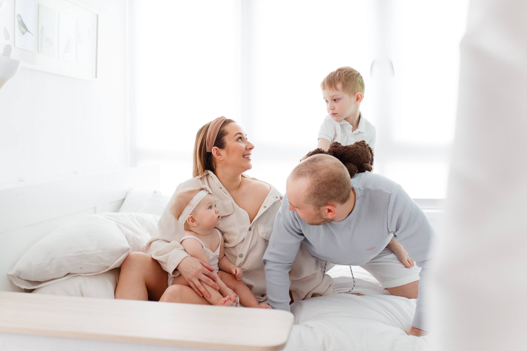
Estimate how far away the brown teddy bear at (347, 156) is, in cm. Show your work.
Opposite edges: (303, 158), (374, 155)
Physical size ≈ 26.3 cm
Apparent size = sqrt((374 - 303)^2 + (158 - 155)^2) = 71 px
Focal length ≈ 380 px
Depth = focal length * physical size / apparent size = 380 * 26.3 / 71 = 140.8 cm
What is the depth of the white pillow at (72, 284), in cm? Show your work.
Opposite edges: (33, 290), (115, 289)
Physical size ≈ 28.2 cm
Apparent size = sqrt((115 - 33)^2 + (290 - 289)^2) = 82 px
Depth = focal length * physical size / apparent size = 380 * 28.2 / 82 = 130.7 cm
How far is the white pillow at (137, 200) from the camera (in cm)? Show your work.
Opposite edges: (118, 211), (152, 191)
Physical size ≈ 23.0 cm
Apparent size = sqrt((152 - 118)^2 + (211 - 191)^2) = 39 px
Depth = focal length * physical size / apparent size = 380 * 23.0 / 39 = 224.1 cm
